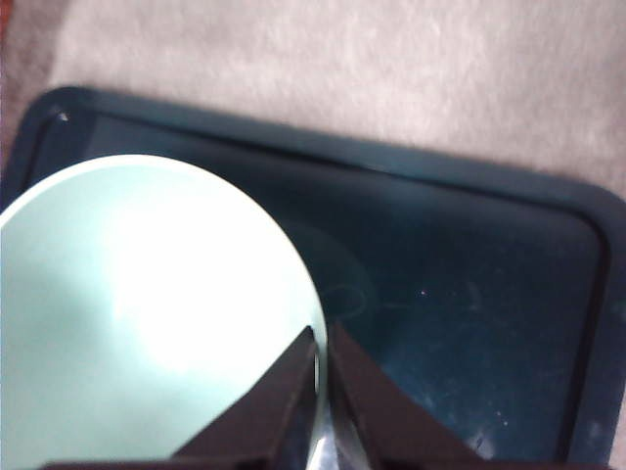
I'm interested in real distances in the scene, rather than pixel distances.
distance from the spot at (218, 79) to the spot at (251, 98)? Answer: The distance from the spot at (218, 79) to the spot at (251, 98) is 0.019 m.
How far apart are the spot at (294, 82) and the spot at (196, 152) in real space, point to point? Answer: The vector from the spot at (294, 82) to the spot at (196, 152) has a length of 0.052 m.
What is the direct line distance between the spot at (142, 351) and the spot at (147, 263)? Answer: The actual distance between the spot at (142, 351) and the spot at (147, 263) is close to 0.036 m.
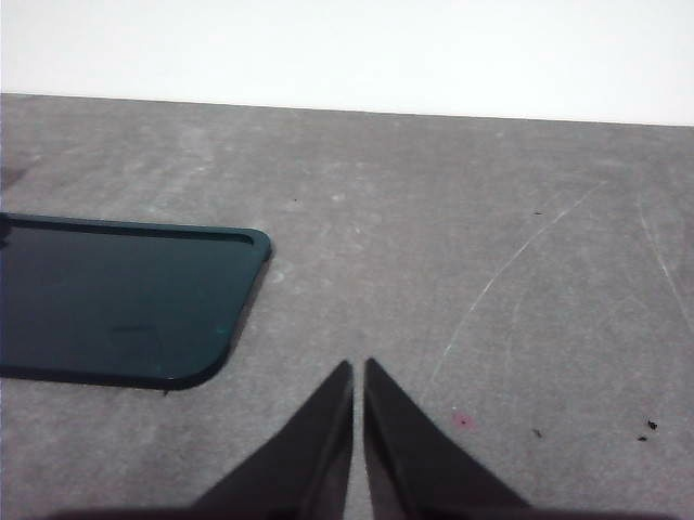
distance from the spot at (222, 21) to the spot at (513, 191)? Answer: The distance from the spot at (222, 21) to the spot at (513, 191) is 0.436 m.
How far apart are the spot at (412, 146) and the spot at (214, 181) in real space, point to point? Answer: The vector from the spot at (412, 146) to the spot at (214, 181) has a length of 0.237 m.
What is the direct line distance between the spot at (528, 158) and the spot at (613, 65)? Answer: The actual distance between the spot at (528, 158) and the spot at (613, 65) is close to 0.202 m.
